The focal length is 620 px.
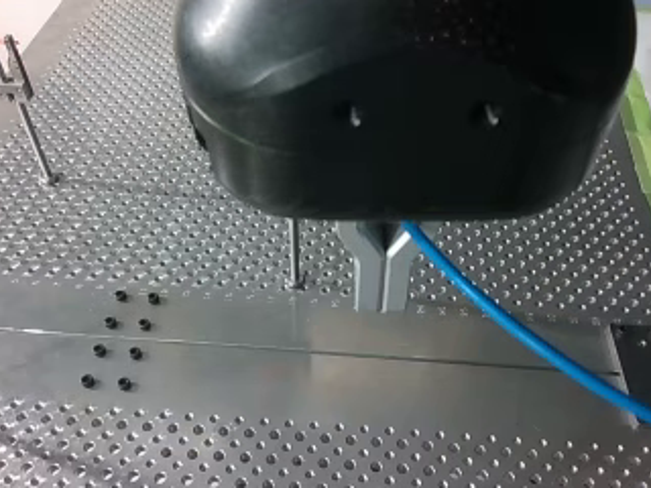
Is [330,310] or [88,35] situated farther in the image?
[88,35]

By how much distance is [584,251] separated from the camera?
627mm

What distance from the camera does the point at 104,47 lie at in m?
0.877

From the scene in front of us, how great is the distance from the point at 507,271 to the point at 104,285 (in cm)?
38.7

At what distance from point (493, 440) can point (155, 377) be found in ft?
0.918

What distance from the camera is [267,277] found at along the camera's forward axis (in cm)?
59.5

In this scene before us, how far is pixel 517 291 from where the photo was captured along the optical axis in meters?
0.589

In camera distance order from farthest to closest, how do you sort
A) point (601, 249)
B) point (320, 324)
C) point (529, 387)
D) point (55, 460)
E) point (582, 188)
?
point (582, 188), point (601, 249), point (320, 324), point (529, 387), point (55, 460)

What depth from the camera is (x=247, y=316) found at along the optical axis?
0.562 metres

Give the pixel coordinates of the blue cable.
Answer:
(548, 352)

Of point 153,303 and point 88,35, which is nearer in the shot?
point 153,303

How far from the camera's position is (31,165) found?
2.299 feet

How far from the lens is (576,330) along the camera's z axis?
0.559 meters

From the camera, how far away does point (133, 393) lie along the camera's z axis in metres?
0.505

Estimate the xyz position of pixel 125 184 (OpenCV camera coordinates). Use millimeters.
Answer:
(-219, -66, 683)

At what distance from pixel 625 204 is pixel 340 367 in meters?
0.380

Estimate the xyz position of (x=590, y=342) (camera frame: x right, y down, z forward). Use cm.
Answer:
(23.7, 8.8, 55.0)

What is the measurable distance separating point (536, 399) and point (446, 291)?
129 mm
